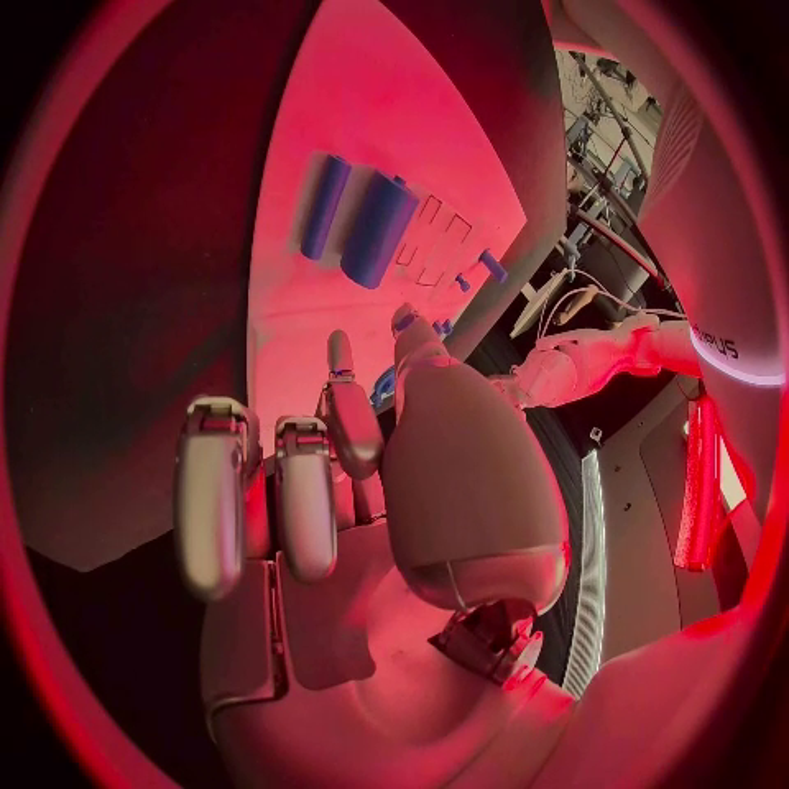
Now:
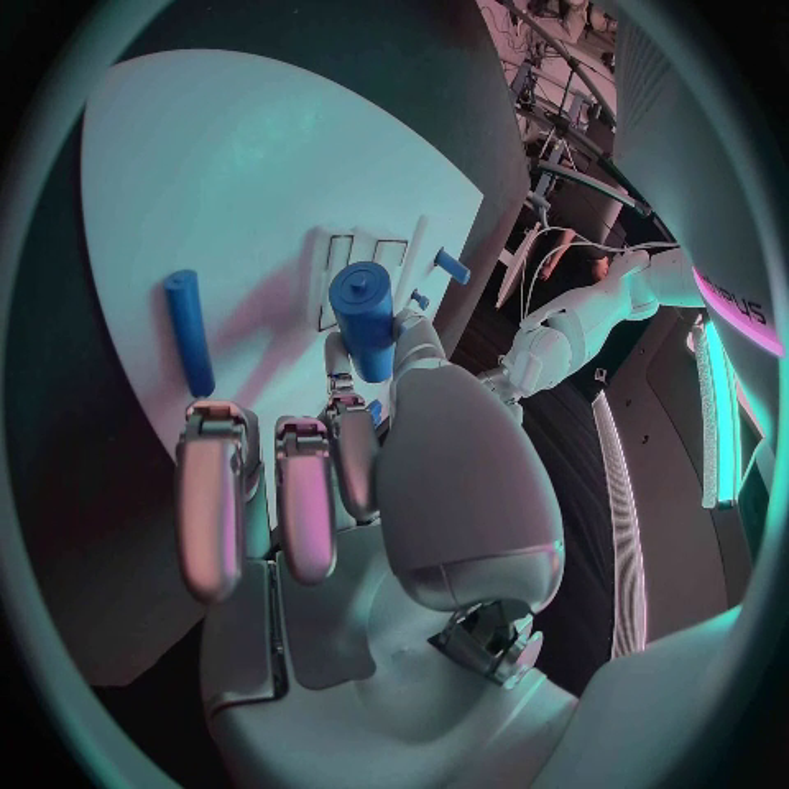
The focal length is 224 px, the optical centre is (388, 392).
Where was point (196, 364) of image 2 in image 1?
[325, 225]
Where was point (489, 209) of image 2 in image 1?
[528, 234]
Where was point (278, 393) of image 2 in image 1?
[346, 302]
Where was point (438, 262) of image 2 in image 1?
[482, 259]
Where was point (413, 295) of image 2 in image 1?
[457, 277]
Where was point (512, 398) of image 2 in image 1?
[518, 405]
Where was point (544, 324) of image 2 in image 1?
[557, 348]
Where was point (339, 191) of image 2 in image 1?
[440, 167]
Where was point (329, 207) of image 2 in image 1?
[432, 175]
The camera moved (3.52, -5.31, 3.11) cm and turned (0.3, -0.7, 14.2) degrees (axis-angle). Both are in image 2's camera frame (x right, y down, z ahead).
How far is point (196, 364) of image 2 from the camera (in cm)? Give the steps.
Match in image 1: (325, 225)
Lens distortion: too large to triangulate
Depth ≈ 7.8 cm
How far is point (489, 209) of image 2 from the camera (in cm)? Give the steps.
Match in image 1: (528, 234)
Lens distortion: too large to triangulate
Depth ≈ 31.0 cm
